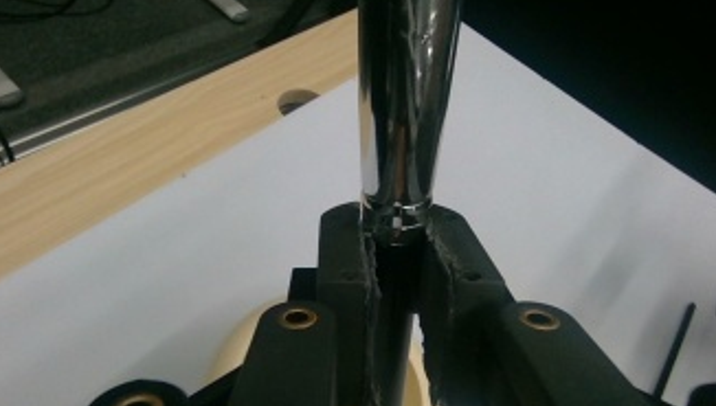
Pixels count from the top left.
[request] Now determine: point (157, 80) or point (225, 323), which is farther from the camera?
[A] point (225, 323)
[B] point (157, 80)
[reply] B
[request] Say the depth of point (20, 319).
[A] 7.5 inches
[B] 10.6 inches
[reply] B
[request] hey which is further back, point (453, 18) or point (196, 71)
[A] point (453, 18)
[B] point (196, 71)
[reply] B
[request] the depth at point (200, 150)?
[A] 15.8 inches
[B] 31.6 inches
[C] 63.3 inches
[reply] A
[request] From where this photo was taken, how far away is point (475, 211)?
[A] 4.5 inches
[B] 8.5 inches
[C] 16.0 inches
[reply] C
